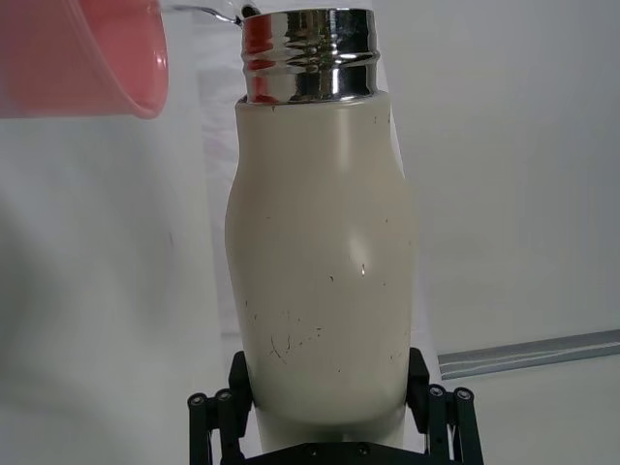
the point at (366,294) depth from viewpoint: 4.8 inches
the point at (142,78) depth from viewpoint: 5.0 inches
the point at (127,45) observed depth: 5.1 inches
depth reading for the point at (179,34): 20.8 inches
